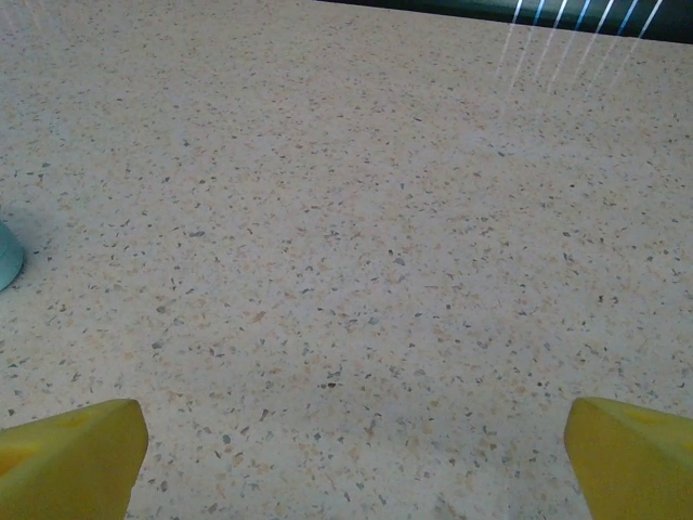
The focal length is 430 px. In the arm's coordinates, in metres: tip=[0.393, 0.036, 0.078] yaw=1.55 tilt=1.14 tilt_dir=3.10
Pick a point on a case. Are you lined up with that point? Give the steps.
Case: pixel (4, 256)
Going straight down, the gripper lands at: (344, 487)
Gap right in the image ≈ -0.148 m
Gap up in the image ≈ 0.085 m
Image right, in the arm's axes = (cos(yaw), sin(yaw)) = (cos(1.55), sin(1.55)) = (0.021, 1.000)
Image up, in the arm's axes = (-sin(yaw), cos(yaw)) = (-1.000, 0.021)
Move = gap right · image right + gap up · image up = -0.148 · (0.021, 1.000) + 0.085 · (-1.000, 0.021) = (-0.088, -0.146) m
Target = tip + move = (0.393, 0.036) + (-0.088, -0.146) = (0.305, -0.110) m
Length of the move = √((-0.088)² + (-0.146)²) = 0.170 m
Lined up (within 0.02 m)? 0.170 ≥ 0.02, so no
